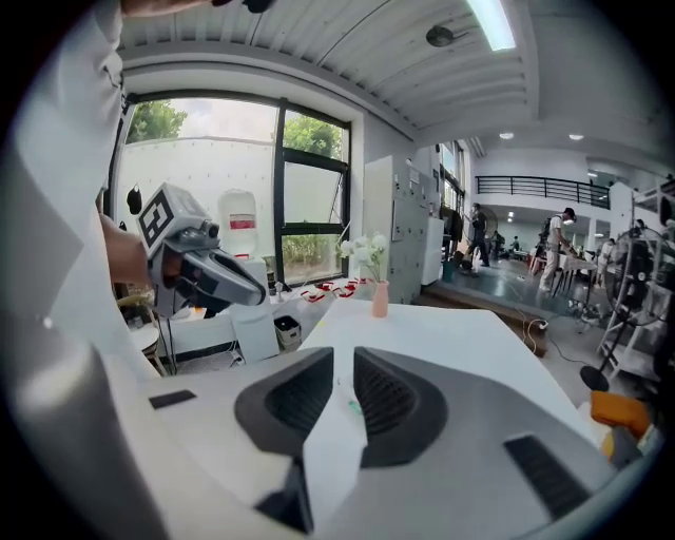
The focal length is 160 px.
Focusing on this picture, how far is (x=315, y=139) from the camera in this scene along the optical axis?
1636mm

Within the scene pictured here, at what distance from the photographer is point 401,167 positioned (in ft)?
4.914

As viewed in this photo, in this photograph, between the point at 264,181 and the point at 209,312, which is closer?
the point at 209,312

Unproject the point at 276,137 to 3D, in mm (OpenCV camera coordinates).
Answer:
(-678, -1334, 1309)

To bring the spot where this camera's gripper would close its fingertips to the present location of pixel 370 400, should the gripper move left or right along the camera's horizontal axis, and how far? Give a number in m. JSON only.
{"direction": "right", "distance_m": 0.025}

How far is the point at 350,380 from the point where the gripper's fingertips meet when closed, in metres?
0.237

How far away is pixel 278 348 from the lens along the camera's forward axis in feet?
4.327

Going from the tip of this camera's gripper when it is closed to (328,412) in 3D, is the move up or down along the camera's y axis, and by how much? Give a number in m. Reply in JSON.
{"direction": "down", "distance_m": 0.211}

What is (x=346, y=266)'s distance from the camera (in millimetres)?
2254

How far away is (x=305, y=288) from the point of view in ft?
6.075

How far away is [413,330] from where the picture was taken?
476mm

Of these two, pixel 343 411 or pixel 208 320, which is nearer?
pixel 343 411

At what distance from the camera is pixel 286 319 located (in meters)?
1.469

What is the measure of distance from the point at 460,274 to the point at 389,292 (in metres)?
2.290

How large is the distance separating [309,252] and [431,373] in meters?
1.997

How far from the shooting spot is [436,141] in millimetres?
1949

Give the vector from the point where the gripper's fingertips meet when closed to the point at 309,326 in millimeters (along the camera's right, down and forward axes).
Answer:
(-283, 480, 1232)

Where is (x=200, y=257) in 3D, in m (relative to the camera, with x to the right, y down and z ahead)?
(-0.170, -0.010, 0.154)

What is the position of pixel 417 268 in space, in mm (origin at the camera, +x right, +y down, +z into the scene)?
(1024, 30, 2056)

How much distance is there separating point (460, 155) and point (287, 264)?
676.2cm

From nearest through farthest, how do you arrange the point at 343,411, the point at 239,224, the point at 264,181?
the point at 343,411 < the point at 239,224 < the point at 264,181

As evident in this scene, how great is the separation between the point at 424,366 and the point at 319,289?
4.813ft

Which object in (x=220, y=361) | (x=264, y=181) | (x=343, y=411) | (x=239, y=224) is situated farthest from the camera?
(x=264, y=181)

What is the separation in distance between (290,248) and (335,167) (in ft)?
3.846

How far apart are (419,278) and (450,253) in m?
1.932

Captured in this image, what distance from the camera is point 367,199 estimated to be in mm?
1764

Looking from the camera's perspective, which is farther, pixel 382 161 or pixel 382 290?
pixel 382 161
